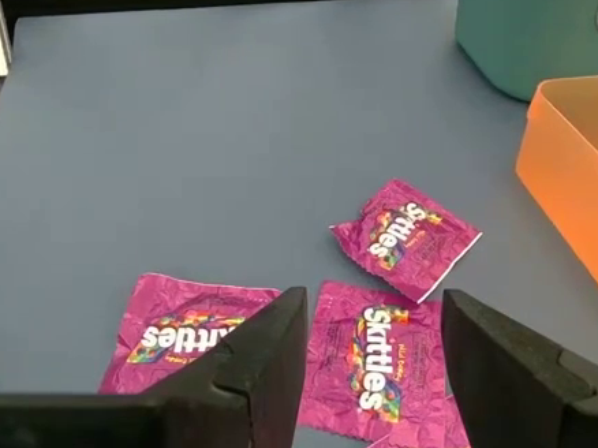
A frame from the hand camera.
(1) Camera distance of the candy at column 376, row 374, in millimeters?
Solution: Looks like 221 mm.
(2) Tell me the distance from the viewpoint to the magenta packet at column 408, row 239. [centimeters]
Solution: 27.5 cm.
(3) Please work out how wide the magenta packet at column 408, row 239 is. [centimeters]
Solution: Roughly 6.7 cm.
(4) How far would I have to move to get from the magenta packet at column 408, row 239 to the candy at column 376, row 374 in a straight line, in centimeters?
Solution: It comes to 8.9 cm.
